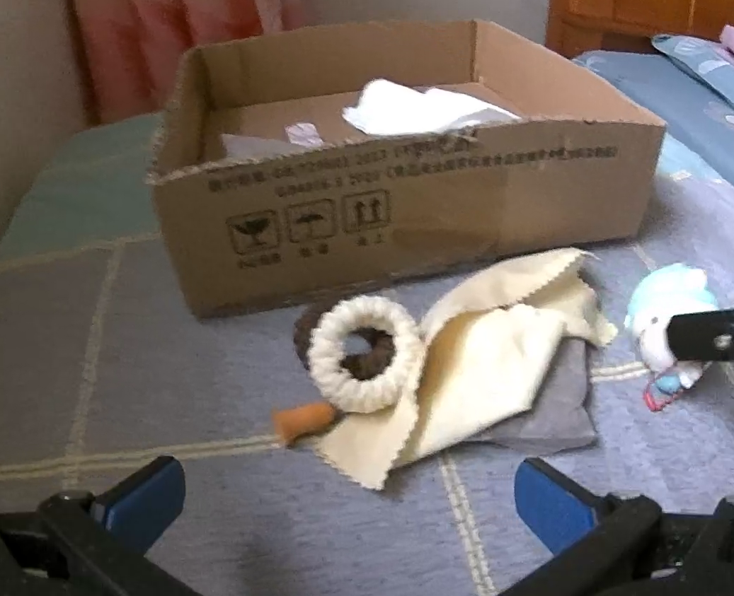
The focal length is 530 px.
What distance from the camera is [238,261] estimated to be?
0.743ft

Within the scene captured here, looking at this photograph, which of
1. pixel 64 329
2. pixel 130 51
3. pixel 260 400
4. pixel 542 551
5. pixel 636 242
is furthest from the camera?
pixel 130 51

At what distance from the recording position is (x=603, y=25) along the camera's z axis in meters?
0.97

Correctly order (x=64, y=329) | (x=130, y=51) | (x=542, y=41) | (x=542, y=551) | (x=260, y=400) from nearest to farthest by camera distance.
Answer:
(x=542, y=551) → (x=260, y=400) → (x=64, y=329) → (x=130, y=51) → (x=542, y=41)

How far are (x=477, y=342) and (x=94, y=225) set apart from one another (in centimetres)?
25.6

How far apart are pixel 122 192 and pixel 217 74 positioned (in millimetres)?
130

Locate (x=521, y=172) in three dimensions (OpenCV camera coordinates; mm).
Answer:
(71, -59, 232)

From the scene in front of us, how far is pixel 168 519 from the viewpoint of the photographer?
117 millimetres

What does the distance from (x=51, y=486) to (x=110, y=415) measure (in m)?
0.04

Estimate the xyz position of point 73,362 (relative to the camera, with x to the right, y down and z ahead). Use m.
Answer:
(-0.142, 0.029, 0.226)

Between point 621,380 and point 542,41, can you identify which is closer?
point 621,380

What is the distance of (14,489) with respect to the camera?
0.17m

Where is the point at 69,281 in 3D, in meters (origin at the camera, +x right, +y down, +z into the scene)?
(-0.172, -0.013, 0.271)

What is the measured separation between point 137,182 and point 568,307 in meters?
0.30

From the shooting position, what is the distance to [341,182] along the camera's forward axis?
0.21m

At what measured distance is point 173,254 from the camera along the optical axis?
21.5 centimetres

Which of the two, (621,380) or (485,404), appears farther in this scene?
(621,380)

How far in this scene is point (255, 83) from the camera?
1.334 ft

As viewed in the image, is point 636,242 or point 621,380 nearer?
point 621,380

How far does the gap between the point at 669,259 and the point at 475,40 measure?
0.878 feet

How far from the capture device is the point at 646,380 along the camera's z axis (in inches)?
8.33

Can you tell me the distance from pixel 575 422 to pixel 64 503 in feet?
0.55

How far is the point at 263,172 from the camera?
20.1cm
